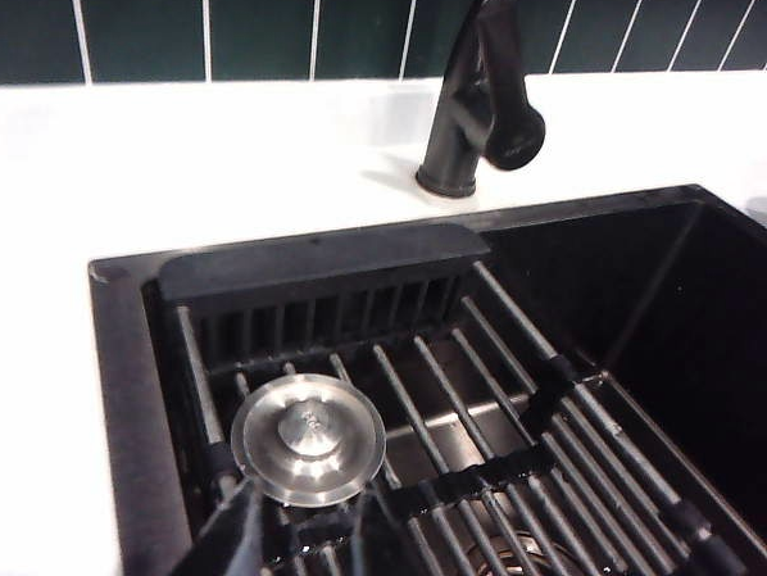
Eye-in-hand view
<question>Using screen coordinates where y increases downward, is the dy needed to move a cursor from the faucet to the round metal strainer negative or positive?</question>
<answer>Positive.</answer>
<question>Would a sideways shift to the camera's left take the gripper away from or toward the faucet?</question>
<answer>Away from.</answer>
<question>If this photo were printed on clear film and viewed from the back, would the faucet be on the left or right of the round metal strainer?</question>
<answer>Left.</answer>
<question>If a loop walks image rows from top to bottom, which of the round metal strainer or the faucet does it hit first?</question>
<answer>The faucet.</answer>
